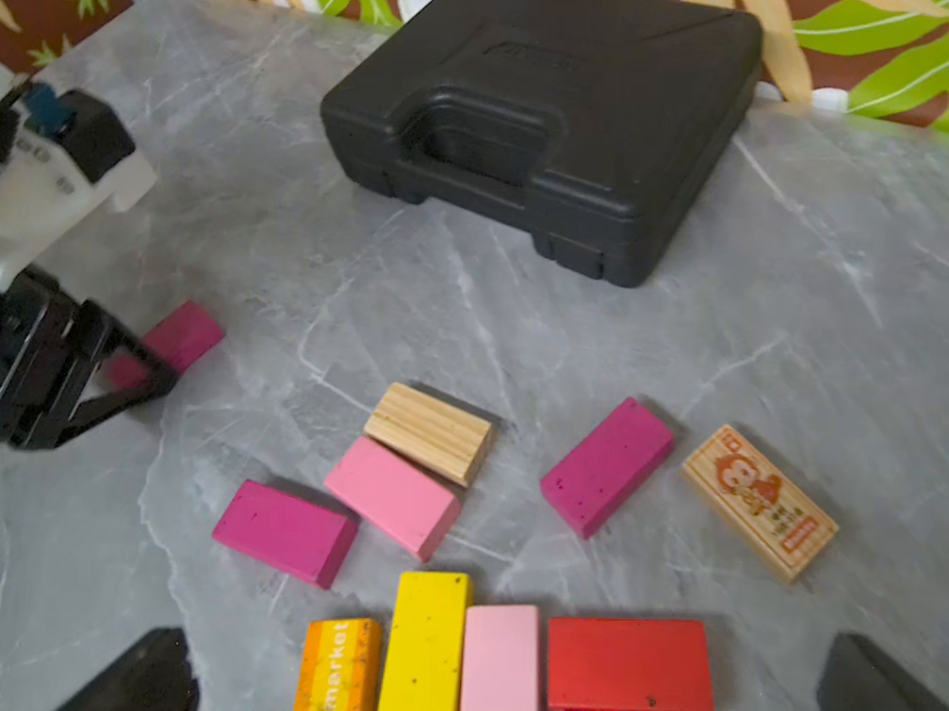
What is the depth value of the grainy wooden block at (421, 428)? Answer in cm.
I'd say 31.5 cm.
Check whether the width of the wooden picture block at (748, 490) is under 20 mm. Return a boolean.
false
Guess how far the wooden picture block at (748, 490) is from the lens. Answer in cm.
It's 27.3 cm away.
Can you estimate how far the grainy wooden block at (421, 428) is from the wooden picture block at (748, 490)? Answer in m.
About 0.153 m apart.
